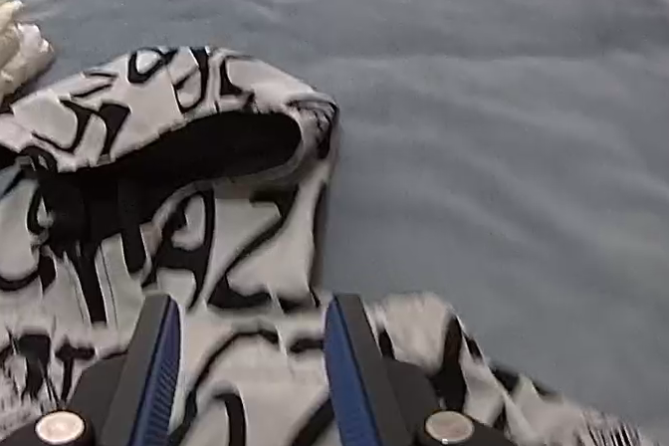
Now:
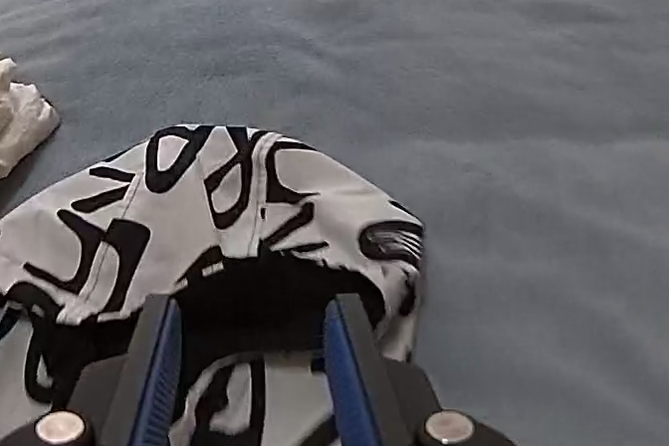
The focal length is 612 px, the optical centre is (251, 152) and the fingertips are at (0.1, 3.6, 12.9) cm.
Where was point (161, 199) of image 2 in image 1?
[139, 89]
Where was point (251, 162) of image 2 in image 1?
[208, 69]
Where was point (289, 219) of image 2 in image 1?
[236, 106]
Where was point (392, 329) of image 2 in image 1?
[308, 164]
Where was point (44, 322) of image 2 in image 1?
[47, 173]
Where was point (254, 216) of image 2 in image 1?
[210, 106]
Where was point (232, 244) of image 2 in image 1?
[192, 118]
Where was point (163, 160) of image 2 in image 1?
[141, 65]
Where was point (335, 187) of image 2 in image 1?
[272, 83]
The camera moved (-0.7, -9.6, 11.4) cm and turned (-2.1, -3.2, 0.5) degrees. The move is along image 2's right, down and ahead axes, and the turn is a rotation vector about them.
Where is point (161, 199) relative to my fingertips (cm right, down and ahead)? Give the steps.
Match in image 1: (139, 89)
Lens distortion: small
Corrected for the turn = (139, 89) rotated by (2.1, 3.2, -0.5) degrees = (173, 68)
Shift in y = 68 - 199 = -131 px
Pixels from centre = 68 - 152 = -84 px
Depth = (focal length · move down - pixels from centre · move ahead) / shift = (612 · (-9.6) - (-84) · 11.4) / (-131) = (-5875.2 - (-957.6)) / (-131) = -4917.6 / (-131) = 37.5 cm
Right of the camera = (x - centre x) · depth / focal length = (161 - 251) · 37.5 / 612 = -5.5 cm
Down from the camera = (y - centre y) · depth / focal length = (199 - 152) · 37.5 / 612 = 2.9 cm
Offset = (right, down, depth) - fingertips = (-5.5, 2.9, 37.5) - (0.1, 3.6, 12.9) = (-5.6, -0.7, 24.6) cm
If I closed now, would that point be between the fingertips? no
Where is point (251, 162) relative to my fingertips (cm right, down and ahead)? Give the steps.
Match in image 1: (208, 69)
Lens distortion: small
Corrected for the turn = (208, 69) rotated by (2.1, 3.2, -0.5) degrees = (241, 46)
Shift in y = 46 - 162 = -116 px
Pixels from centre = 46 - 152 = -106 px
Depth = (focal length · move down - pixels from centre · move ahead) / shift = (612 · (-9.6) - (-106) · 11.4) / (-116) = (-5875.2 - (-1208.4)) / (-116) = -4666.8 / (-116) = 40.2 cm
Right of the camera = (x - centre x) · depth / focal length = (251 - 251) · 40.2 / 612 = 0.0 cm
Down from the camera = (y - centre y) · depth / focal length = (162 - 152) · 40.2 / 612 = 0.7 cm
Offset = (right, down, depth) - fingertips = (0.0, 0.7, 40.2) - (0.1, 3.6, 12.9) = (-0.1, -2.9, 27.3) cm
If I closed now, would that point be between the fingertips? no
